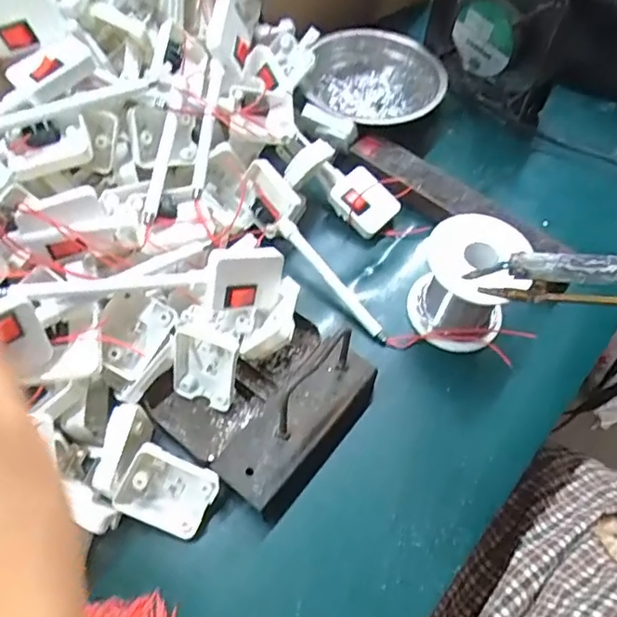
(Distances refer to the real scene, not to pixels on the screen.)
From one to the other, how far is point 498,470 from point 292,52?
0.35m

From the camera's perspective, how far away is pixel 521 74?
470 millimetres

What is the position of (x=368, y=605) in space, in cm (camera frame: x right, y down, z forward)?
(3.2, 15.8, 28.9)

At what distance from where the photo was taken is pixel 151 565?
0.29 metres

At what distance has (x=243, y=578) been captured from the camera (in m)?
0.29

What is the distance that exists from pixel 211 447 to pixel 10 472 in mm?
157

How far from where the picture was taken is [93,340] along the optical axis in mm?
289

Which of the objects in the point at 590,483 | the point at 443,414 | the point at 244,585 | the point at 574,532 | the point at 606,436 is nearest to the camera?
the point at 244,585

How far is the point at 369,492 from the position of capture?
0.32 metres

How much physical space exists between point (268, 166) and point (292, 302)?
0.356 feet

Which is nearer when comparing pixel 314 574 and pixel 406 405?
pixel 314 574

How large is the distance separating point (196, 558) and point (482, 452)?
17.9 centimetres

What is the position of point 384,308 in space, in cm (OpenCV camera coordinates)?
(5.3, 0.0, 38.1)

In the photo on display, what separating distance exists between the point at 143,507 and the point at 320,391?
0.388 ft

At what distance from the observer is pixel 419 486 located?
0.32m

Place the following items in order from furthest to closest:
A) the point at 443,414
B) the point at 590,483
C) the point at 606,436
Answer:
the point at 606,436
the point at 590,483
the point at 443,414

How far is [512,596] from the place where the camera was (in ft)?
1.16

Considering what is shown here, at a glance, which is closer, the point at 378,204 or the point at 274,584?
the point at 274,584

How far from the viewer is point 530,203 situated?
1.470 feet

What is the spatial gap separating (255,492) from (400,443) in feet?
0.32

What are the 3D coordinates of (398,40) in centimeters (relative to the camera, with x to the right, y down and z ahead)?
(8.2, -24.4, 49.3)

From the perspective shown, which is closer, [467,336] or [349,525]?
[349,525]

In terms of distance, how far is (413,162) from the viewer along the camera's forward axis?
1.421 feet
